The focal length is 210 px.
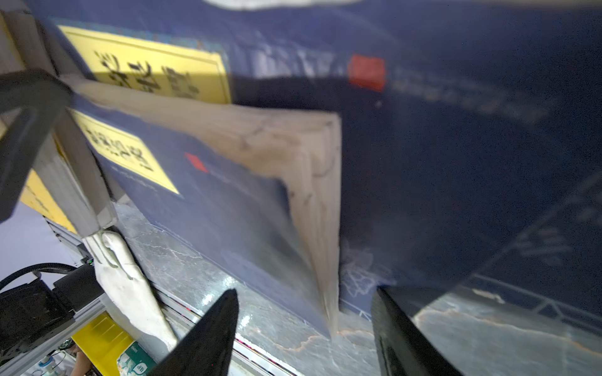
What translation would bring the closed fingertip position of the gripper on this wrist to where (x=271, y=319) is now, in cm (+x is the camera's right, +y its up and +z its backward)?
(-2.7, -6.2, -9.0)

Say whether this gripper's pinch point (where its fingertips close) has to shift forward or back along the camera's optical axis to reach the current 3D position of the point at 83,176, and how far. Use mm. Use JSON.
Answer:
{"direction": "forward", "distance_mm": 56}

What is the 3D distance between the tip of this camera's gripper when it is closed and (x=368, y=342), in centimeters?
7.5

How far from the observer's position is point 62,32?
87mm

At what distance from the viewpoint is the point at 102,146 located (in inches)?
4.24

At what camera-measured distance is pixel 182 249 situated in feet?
0.701

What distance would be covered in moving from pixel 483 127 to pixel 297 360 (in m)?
0.222

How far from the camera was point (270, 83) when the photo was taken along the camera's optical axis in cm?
6.0

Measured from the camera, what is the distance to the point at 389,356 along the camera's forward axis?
0.260 feet

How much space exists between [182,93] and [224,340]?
0.087 metres

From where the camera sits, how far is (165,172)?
0.086 metres

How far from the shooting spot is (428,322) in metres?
0.107

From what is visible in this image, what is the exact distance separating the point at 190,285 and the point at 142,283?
0.443 feet

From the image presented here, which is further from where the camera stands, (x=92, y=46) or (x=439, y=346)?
(x=439, y=346)

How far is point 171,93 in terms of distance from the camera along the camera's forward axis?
78 mm

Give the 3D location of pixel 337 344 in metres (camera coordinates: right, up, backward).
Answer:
(0.025, -0.110, -0.152)

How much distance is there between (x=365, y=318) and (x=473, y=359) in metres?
0.052

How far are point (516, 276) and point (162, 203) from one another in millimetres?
159

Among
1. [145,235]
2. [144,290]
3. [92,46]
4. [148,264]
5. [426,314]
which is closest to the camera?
[92,46]

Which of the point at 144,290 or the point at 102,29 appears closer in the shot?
the point at 102,29

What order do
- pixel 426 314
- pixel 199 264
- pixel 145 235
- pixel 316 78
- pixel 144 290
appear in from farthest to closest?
1. pixel 144 290
2. pixel 145 235
3. pixel 199 264
4. pixel 426 314
5. pixel 316 78

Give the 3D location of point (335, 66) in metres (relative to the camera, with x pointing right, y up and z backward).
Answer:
(0.008, 0.027, -0.053)

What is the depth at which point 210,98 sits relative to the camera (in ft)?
0.231

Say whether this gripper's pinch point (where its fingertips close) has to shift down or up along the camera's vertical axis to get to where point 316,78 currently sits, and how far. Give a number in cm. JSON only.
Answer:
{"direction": "up", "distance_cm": 7.6}

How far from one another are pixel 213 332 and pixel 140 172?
0.078m

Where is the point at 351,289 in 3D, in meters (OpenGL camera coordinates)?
(0.026, -0.054, -0.113)

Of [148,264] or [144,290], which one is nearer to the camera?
[148,264]
